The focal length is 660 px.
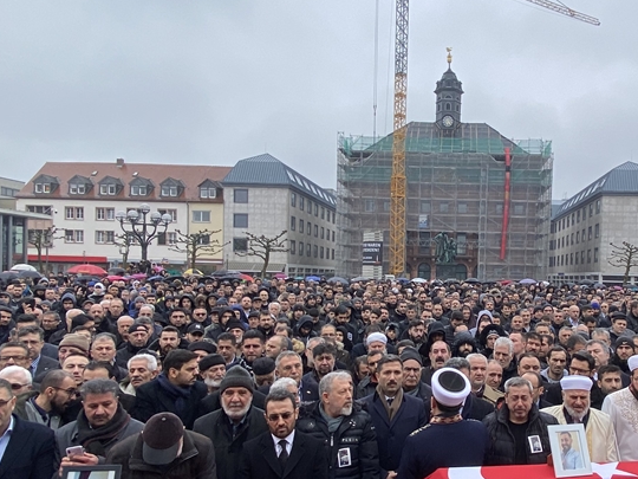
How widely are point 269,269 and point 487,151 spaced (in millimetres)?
23929

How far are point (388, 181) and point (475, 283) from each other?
2588cm

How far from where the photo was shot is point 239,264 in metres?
67.1

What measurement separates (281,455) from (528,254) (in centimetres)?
5947

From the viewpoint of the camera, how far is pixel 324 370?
24.3 feet

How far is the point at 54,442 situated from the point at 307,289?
20.9 metres

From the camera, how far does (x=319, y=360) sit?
737cm

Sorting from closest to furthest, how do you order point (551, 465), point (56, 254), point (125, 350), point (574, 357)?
point (551, 465), point (574, 357), point (125, 350), point (56, 254)

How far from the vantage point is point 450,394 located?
4.33 m

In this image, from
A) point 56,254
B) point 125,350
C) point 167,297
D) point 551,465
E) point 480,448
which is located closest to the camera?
point 551,465

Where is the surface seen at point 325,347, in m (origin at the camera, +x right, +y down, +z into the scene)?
(0.11, 1.21, 7.43)

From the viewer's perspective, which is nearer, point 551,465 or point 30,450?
point 551,465

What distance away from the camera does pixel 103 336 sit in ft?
25.5

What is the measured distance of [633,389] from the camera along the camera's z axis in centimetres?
502

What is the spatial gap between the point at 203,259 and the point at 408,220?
21.5 metres

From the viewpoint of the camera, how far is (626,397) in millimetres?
5118

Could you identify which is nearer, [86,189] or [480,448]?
[480,448]

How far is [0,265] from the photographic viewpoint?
59084mm

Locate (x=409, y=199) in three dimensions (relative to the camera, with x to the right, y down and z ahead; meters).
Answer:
(8.86, -3.75, 62.96)

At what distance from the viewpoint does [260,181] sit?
226ft

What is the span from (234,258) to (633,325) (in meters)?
55.5

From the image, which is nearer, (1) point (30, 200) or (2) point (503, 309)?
(2) point (503, 309)

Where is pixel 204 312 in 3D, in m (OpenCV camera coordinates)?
(-2.24, 1.56, 14.30)
